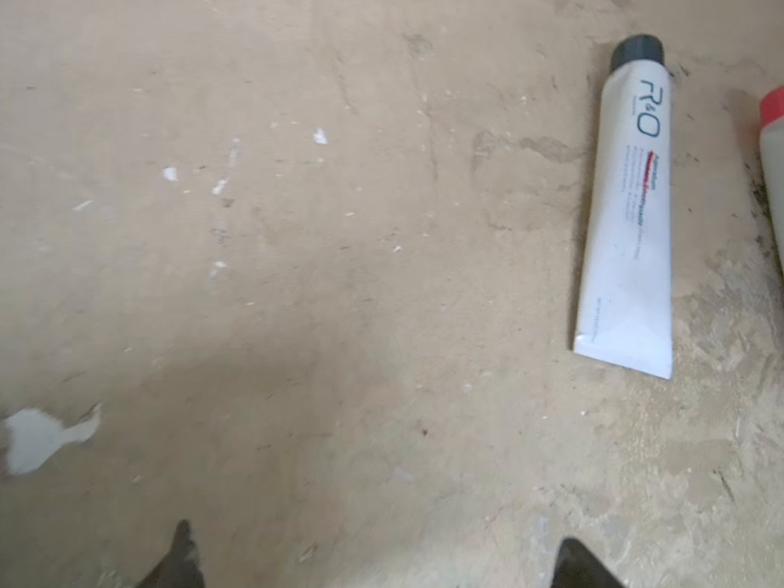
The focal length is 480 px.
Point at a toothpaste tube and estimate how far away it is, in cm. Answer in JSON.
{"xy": [626, 268], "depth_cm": 22.4}
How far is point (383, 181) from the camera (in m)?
0.232
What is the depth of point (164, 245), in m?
0.201
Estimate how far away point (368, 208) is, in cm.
22.5
